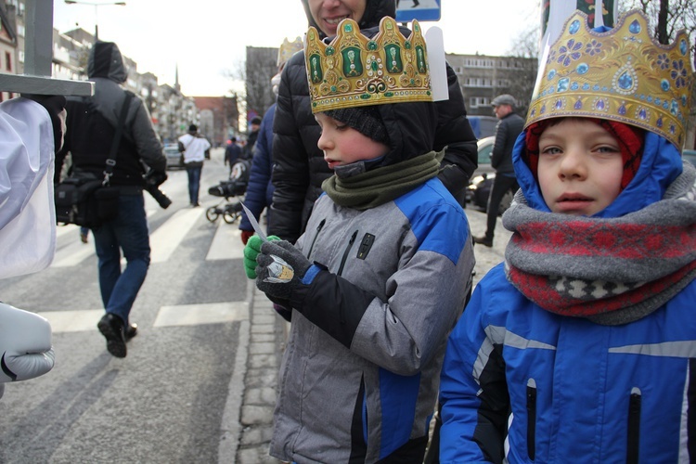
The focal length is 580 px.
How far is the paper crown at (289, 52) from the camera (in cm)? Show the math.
Endpoints: (276, 64), (302, 40)
Physical size: about 30.4 cm
Apparent size = sqrt((302 - 276)^2 + (64 - 40)^2) = 35 px
Depth = focal length * physical size / apparent size = 580 * 30.4 / 35 = 503.8 cm
